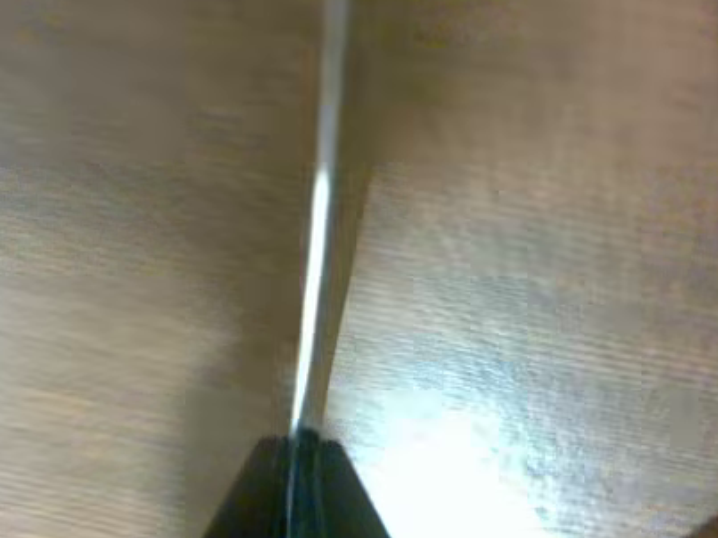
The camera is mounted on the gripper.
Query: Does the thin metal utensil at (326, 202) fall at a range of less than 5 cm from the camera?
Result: no
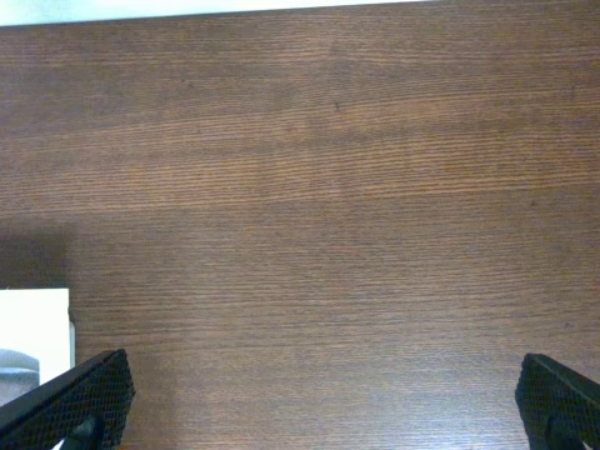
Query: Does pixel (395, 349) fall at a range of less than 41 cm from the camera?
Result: yes
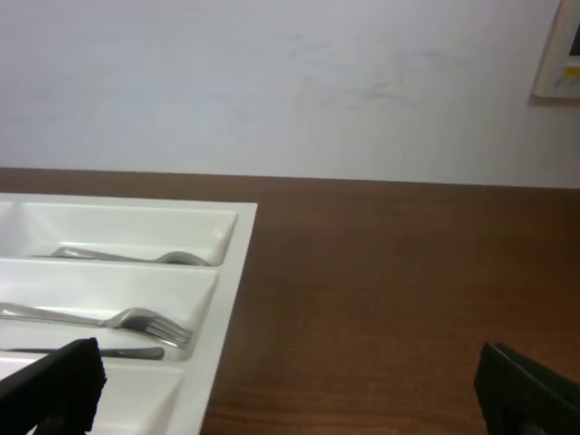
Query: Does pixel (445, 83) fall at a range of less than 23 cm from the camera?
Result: no
